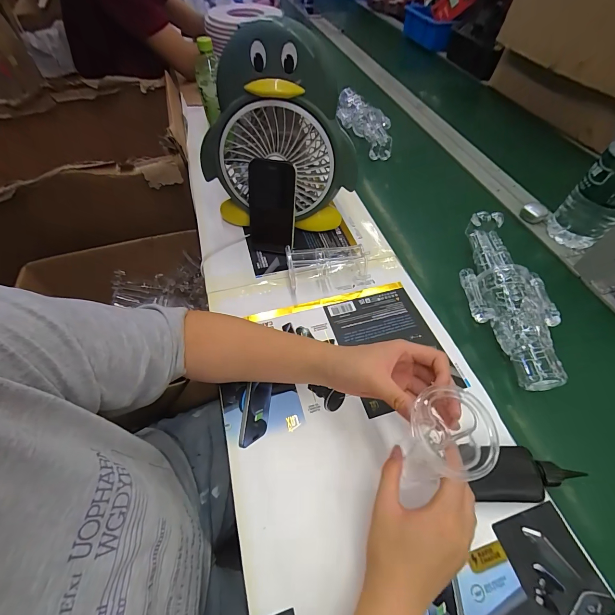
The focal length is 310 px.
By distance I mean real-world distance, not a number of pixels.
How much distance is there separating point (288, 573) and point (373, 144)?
0.818m

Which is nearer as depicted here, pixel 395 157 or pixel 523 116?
pixel 395 157

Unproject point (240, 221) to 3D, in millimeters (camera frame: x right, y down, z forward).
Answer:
(-129, -166, 600)

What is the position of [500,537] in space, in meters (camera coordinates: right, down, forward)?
(0.202, 0.241, 0.326)

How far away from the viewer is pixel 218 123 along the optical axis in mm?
490

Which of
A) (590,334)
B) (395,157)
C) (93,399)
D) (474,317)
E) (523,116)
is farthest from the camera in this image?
(523,116)

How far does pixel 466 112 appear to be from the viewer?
1221mm

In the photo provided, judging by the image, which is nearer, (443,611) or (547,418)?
(443,611)

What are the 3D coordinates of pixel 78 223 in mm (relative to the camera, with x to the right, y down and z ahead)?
(-522, -193, 712)

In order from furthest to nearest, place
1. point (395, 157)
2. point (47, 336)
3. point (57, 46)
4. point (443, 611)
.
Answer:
point (57, 46) → point (395, 157) → point (443, 611) → point (47, 336)

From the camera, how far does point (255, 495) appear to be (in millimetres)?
345

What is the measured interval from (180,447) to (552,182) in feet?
4.707

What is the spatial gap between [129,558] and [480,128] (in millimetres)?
1588

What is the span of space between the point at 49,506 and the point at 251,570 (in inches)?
7.76

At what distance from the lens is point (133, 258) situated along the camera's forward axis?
0.793 metres

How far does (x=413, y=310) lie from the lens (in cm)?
49.7

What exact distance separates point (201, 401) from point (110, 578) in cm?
34.1

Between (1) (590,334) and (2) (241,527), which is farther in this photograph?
(1) (590,334)

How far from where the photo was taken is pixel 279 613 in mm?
288

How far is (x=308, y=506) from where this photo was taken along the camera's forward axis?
341mm

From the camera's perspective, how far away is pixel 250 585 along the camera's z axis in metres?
0.299

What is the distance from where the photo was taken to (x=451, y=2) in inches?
43.03

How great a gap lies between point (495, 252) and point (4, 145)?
1278 millimetres
